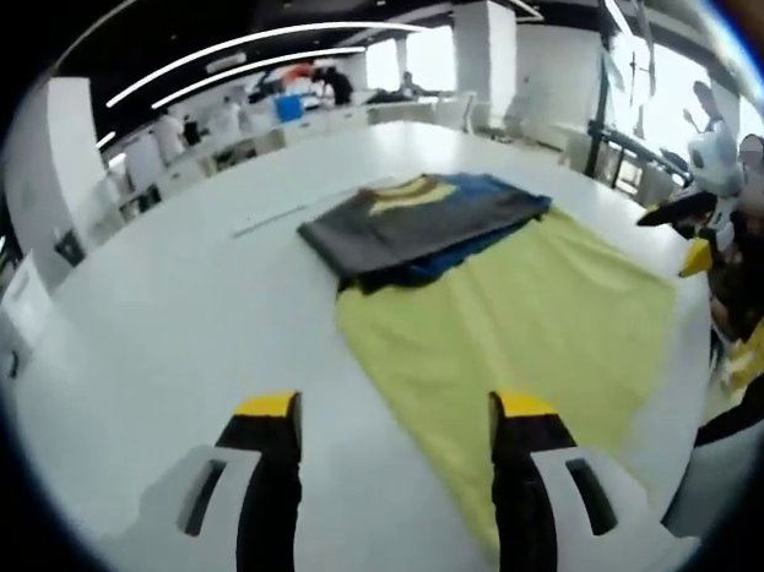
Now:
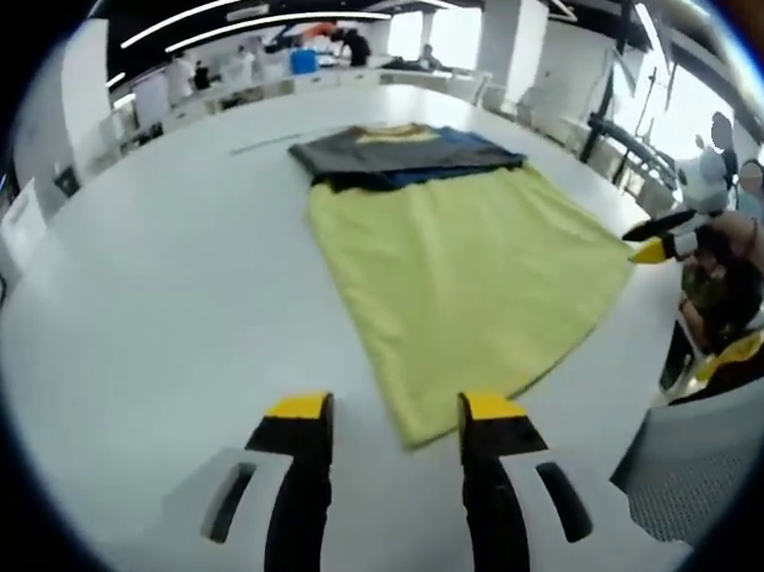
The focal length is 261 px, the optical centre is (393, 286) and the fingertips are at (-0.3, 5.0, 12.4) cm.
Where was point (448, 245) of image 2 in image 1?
[502, 340]
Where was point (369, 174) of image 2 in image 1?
[403, 266]
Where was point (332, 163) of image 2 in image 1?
[356, 254]
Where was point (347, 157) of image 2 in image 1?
[369, 240]
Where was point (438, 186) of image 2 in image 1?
[476, 263]
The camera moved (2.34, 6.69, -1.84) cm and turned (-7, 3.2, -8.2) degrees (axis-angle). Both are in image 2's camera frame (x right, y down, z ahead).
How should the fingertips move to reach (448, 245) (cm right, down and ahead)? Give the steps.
Match in image 1: (502, 340)
Lens distortion: too large to triangulate
Estimated depth: about 19.9 cm
Right of the camera = (x - centre x) * depth / focal length = (448 - 393) * 19.9 / 261 = 4.2 cm
Down from the camera = (y - centre y) * depth / focal length = (245 - 286) * 19.9 / 261 = -3.1 cm
Offset = (right, down, depth) - fingertips = (4.2, -3.1, 19.9) - (-0.3, 5.0, 12.4) = (4.5, -8.1, 7.5) cm
Between the fingers? no
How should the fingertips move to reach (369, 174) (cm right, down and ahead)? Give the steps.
Match in image 1: (403, 266)
Lens distortion: too large to triangulate
Estimated depth: about 24.8 cm
Right of the camera: about -2.4 cm
Down from the camera: about -11.3 cm
Offset = (right, down, depth) - fingertips = (-2.4, -11.3, 24.8) - (-0.3, 5.0, 12.4) = (-2.1, -16.3, 12.4) cm
Between the fingers? no
